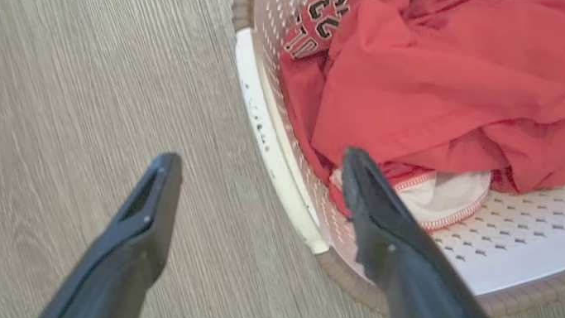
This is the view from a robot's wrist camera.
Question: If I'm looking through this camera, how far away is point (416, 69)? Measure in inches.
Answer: 10.0in

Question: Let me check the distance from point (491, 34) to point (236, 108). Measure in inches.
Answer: 8.1in

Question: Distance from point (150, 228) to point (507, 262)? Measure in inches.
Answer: 8.4in

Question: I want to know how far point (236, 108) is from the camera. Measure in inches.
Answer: 13.7in

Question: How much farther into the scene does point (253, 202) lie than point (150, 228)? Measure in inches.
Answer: 10.7in

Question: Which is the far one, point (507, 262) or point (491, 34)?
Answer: point (491, 34)

